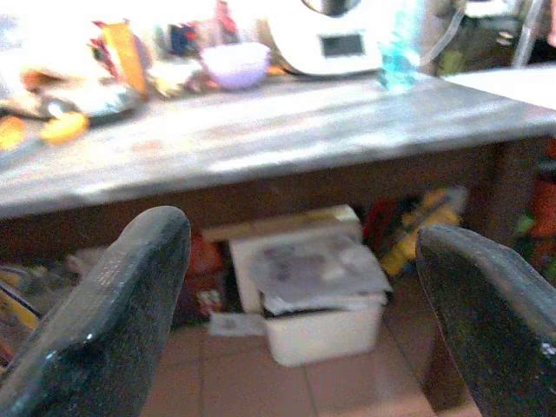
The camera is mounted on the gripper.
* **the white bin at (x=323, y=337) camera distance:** 90.6 centimetres
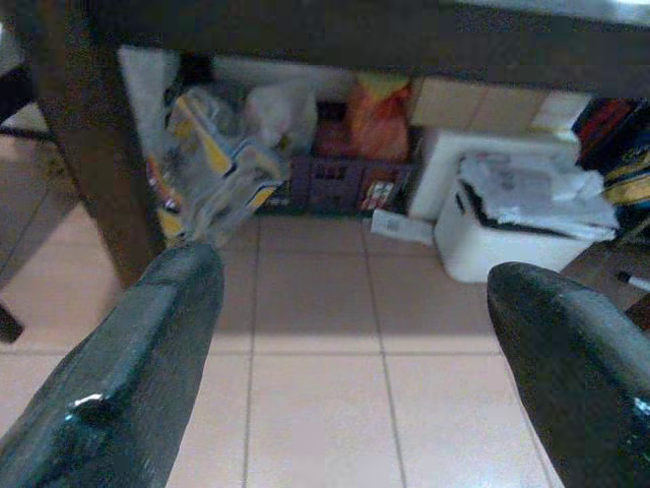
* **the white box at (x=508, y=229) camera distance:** 87.3 centimetres
